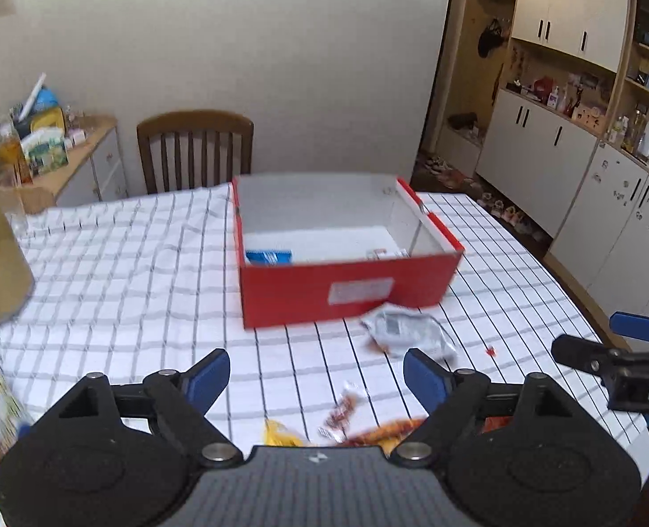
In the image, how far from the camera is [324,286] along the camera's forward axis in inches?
14.61

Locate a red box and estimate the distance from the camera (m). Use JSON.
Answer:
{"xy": [348, 289], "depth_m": 0.385}

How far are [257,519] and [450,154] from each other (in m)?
3.295

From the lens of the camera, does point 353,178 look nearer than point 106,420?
No

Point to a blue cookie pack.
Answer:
(269,257)

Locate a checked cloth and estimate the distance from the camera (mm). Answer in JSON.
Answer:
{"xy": [121, 281], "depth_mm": 425}

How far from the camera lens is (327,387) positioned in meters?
0.350

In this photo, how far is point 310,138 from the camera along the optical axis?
1276 millimetres

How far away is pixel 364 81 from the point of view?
117.1 centimetres

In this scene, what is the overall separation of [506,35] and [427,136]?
1391 mm

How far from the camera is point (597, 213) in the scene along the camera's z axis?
152.1 cm

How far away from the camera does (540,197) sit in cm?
198.8

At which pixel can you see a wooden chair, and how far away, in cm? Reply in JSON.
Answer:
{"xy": [195, 150], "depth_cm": 114.8}

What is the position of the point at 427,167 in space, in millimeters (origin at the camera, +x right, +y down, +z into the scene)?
(950, -881, 2865)

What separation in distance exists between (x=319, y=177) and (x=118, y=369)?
40.0 centimetres

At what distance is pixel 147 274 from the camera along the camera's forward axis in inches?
17.34

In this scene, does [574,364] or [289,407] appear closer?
[574,364]

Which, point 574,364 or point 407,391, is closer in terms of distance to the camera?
point 574,364

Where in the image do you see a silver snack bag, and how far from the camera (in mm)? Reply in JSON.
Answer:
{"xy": [410, 332], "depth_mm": 394}

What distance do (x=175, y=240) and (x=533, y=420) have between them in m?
0.535

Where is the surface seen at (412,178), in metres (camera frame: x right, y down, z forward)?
(0.757, -0.730, 2.717)

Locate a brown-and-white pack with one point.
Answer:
[381,254]

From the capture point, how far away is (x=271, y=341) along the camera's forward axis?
388mm
